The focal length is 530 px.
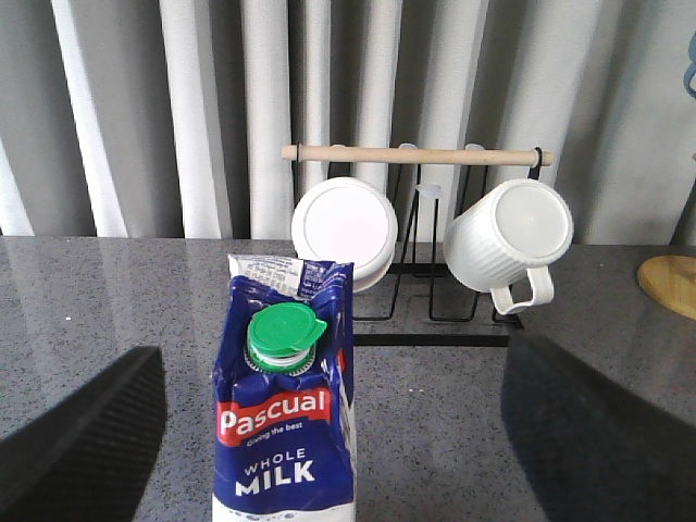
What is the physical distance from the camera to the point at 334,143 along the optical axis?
63.1cm

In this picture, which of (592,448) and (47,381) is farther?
(47,381)

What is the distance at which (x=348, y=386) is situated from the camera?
23.7 cm

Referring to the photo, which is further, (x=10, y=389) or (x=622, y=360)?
(x=622, y=360)

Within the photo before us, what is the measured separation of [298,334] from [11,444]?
15.8 centimetres

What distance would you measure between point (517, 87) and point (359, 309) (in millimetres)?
317

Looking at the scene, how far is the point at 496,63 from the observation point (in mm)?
610

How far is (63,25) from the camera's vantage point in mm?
531

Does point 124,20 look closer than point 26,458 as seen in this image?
No

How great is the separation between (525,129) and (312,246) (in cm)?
34.1

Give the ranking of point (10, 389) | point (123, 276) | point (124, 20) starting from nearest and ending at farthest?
point (10, 389) < point (124, 20) < point (123, 276)

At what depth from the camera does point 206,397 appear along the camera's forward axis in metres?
0.447

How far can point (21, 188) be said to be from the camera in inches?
24.33

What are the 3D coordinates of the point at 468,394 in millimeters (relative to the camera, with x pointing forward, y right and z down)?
(465, 104, 136)

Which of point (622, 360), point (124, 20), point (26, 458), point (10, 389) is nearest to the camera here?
point (26, 458)

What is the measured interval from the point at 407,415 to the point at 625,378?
0.696 feet

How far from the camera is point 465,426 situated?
434 mm

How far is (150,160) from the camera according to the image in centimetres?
63.2

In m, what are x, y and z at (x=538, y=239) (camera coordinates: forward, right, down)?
(0.428, 0.152, 0.002)

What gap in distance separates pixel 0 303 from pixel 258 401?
0.445 m

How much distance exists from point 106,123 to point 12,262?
19.2 centimetres

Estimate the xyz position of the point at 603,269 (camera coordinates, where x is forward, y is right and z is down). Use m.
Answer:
(0.656, 0.311, 0.039)

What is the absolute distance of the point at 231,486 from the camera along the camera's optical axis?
0.234m
